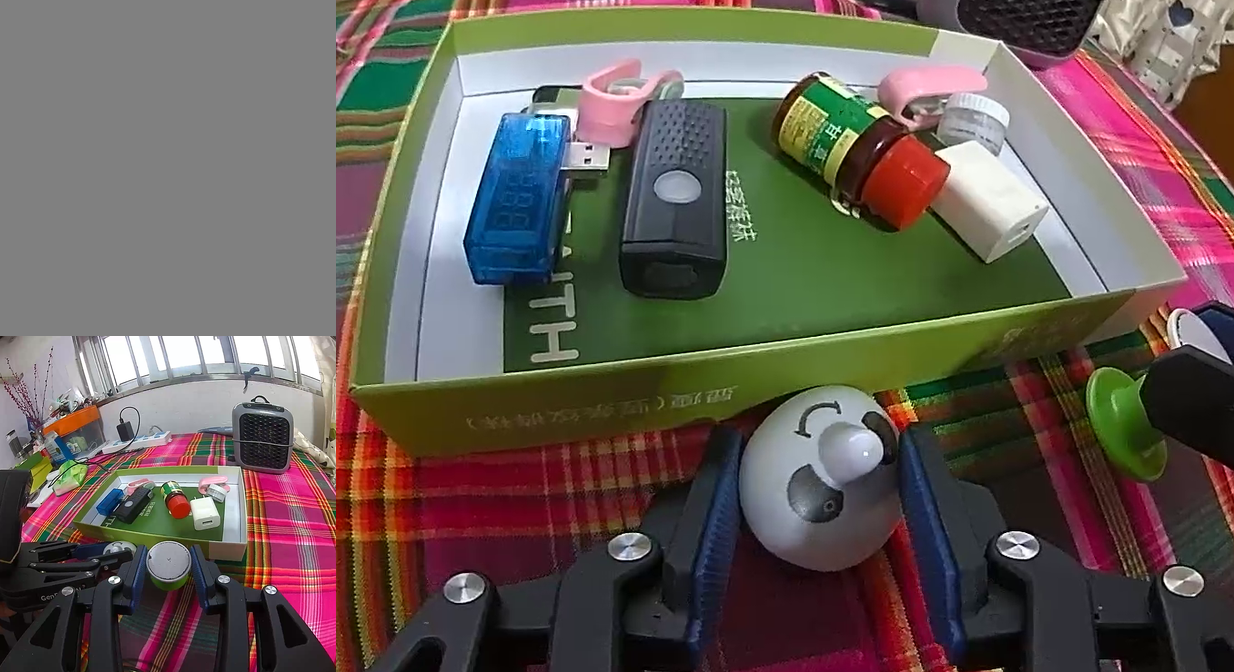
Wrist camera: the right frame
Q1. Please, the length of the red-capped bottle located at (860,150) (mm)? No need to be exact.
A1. 59

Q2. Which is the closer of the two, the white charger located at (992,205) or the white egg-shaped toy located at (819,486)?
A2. white egg-shaped toy

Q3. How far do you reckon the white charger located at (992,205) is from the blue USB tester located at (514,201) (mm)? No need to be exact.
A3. 145

